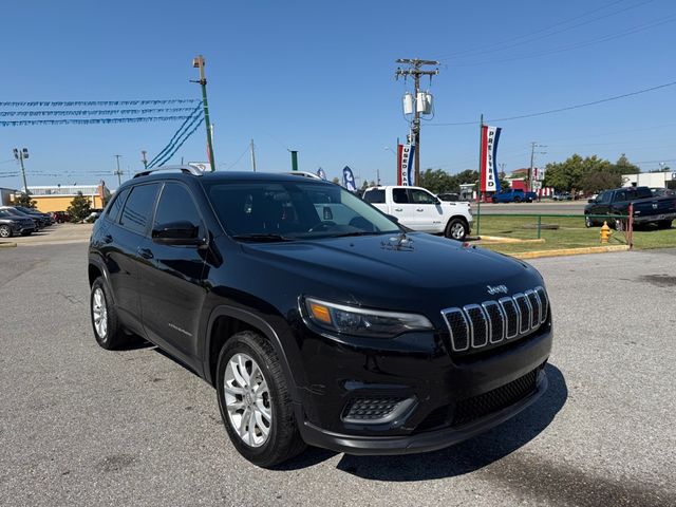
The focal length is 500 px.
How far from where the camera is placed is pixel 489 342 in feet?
8.48

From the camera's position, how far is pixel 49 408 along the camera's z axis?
12.4 ft

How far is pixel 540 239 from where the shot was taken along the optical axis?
617 inches

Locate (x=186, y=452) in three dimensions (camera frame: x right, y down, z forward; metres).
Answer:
(-0.95, 1.25, 3.11)

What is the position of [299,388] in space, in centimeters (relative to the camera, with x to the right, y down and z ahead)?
(-20, 68, 252)

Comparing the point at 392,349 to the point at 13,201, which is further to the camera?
the point at 13,201

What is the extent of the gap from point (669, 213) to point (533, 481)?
19.0 meters

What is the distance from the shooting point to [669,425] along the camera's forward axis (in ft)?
11.0

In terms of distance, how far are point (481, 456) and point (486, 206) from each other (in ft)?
188

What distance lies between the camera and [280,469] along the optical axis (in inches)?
114

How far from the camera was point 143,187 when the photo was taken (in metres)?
4.62

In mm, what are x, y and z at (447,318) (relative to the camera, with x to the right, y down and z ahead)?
(543, 322, 2465)

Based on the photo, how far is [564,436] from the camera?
3.24 metres

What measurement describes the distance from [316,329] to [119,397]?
7.79ft

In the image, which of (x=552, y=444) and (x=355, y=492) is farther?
(x=552, y=444)

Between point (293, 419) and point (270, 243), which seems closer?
point (293, 419)

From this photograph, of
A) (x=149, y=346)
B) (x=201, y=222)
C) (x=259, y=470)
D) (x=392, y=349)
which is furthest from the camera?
(x=149, y=346)

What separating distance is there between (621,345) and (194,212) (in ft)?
14.3

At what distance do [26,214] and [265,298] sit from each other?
36245 millimetres

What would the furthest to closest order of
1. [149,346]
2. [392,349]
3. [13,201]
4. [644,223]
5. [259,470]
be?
[13,201], [644,223], [149,346], [259,470], [392,349]

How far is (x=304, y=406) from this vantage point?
99.0 inches

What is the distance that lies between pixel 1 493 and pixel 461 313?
264 cm

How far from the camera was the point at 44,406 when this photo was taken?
3830 mm
